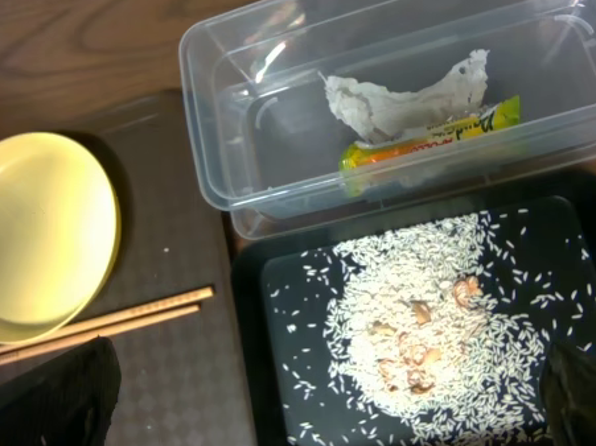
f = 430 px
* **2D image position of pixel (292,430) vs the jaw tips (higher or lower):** lower
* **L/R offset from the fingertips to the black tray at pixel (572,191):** right: 17.8 cm
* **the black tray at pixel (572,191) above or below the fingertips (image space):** above
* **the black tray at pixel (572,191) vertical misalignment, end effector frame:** down: 3.7 cm
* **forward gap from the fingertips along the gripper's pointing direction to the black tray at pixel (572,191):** 21.8 cm
